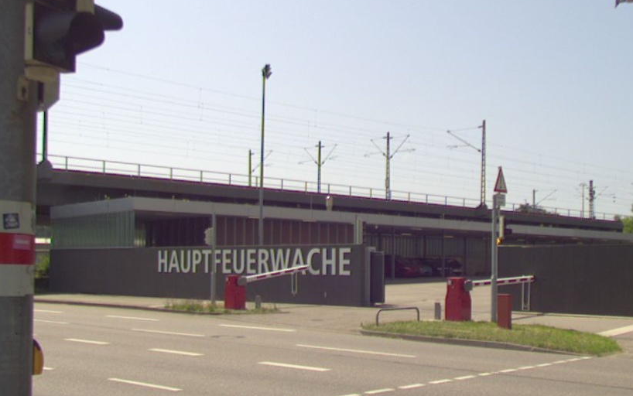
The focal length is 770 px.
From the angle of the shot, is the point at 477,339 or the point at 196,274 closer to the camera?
the point at 477,339

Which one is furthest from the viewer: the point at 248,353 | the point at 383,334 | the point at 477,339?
the point at 383,334

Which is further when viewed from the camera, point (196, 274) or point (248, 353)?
point (196, 274)

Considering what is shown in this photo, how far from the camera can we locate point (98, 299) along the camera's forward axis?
4046cm

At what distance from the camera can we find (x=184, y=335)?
65.2ft

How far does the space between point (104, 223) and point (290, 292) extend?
14.2 metres

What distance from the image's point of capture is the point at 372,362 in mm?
13370

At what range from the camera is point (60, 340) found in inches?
673

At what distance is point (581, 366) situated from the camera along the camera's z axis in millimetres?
13400

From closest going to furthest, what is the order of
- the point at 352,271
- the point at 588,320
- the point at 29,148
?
1. the point at 29,148
2. the point at 588,320
3. the point at 352,271

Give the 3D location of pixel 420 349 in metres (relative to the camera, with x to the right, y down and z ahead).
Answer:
(2.23, 3.16, 16.33)

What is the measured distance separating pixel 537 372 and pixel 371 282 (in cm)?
1780

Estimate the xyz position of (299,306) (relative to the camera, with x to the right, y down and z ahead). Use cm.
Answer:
(-67, 428, 3096)

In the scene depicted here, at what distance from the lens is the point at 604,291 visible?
23.5 m

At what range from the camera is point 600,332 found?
64.8 ft

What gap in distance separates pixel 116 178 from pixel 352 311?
26.1 meters

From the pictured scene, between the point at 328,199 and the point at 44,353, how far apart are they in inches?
1875

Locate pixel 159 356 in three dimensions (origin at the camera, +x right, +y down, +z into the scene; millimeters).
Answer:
(-2846, 2789, 13869)

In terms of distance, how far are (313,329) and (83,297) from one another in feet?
77.9

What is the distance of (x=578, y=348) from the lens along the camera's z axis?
51.1ft

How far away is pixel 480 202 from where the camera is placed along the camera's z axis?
242ft

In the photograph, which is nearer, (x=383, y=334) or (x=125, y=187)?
(x=383, y=334)

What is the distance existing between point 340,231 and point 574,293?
27.8 meters
